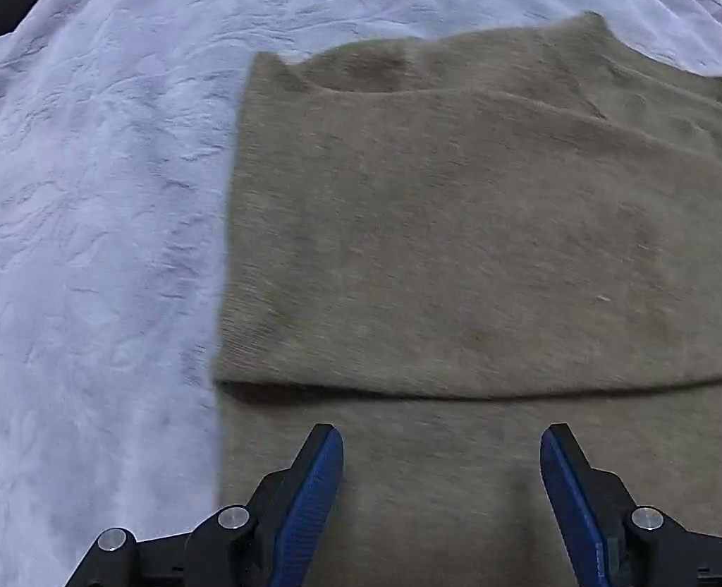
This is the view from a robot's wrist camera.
Q: camera to the spot at pixel [555, 542] distance pls
Give it in inches.
A: 4.7 in
Q: Work out how far the spot at pixel [437, 291] is from the spot at pixel [505, 204]. Give it in inches.
A: 1.8 in
Q: Distance, the spot at pixel [555, 542] to the spot at pixel [253, 218]? Give it in inches.
A: 6.4 in
Q: From the camera, how far is the spot at pixel [324, 73]? Give it in inches.
A: 7.5 in
